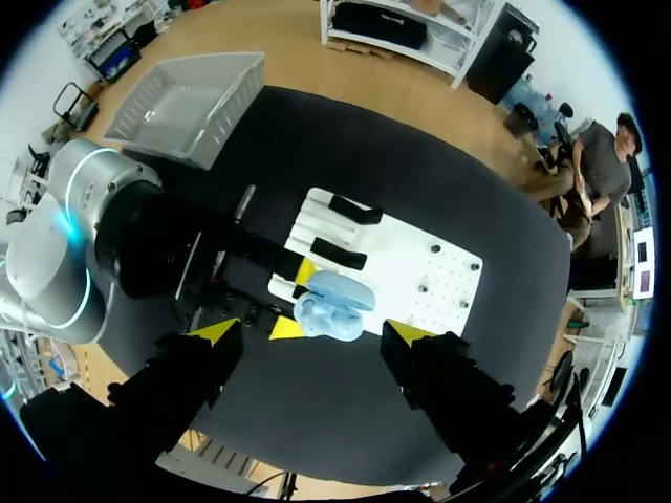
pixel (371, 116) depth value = 13.2 inches
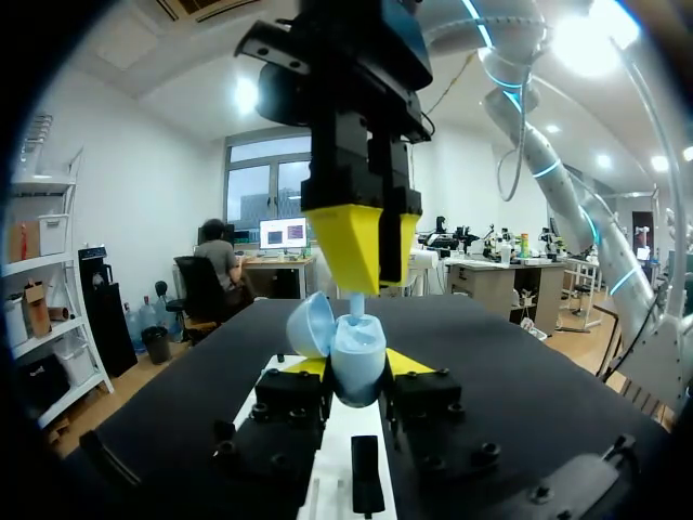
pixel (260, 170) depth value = 114.5 inches
